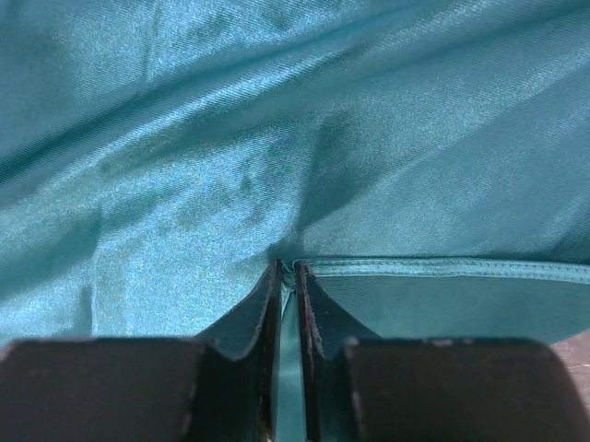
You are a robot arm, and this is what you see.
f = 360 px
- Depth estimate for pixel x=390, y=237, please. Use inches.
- 5.8 inches
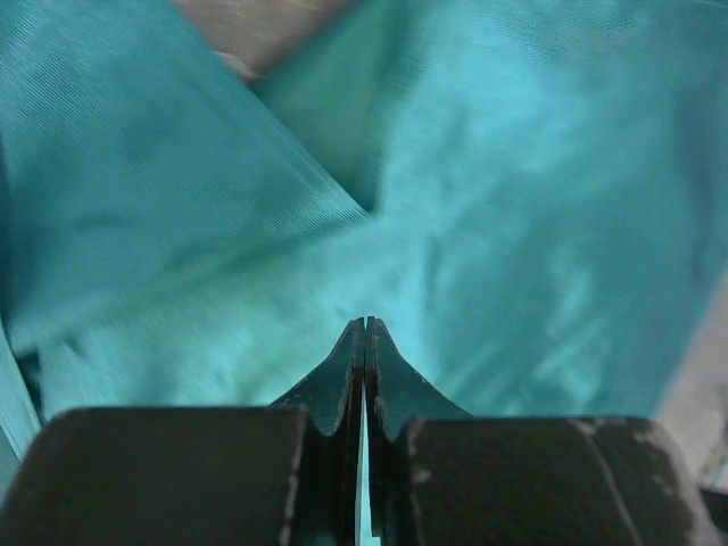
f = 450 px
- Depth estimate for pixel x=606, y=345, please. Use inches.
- 10.8 inches
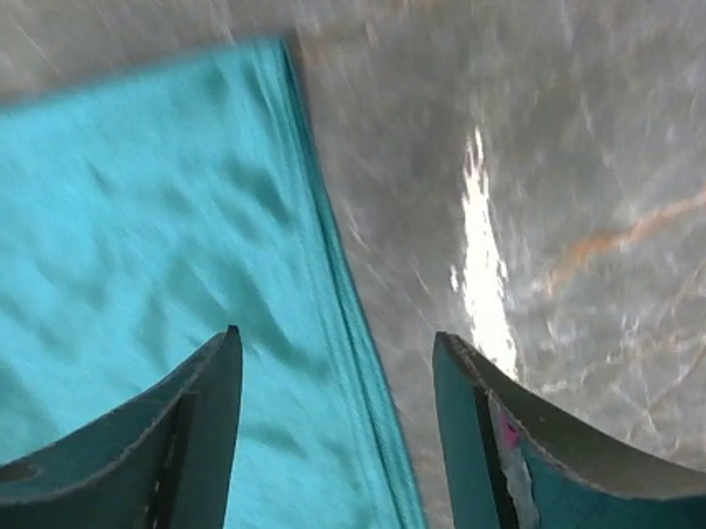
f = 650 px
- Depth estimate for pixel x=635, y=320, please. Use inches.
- 8.5 inches
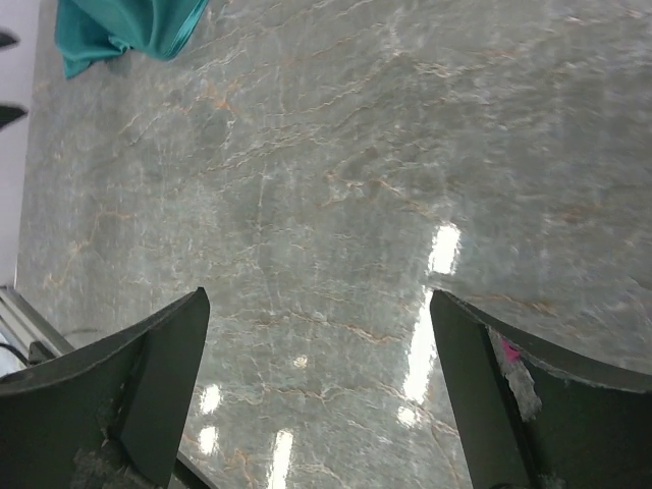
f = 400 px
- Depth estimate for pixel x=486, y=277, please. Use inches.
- 7.5 inches
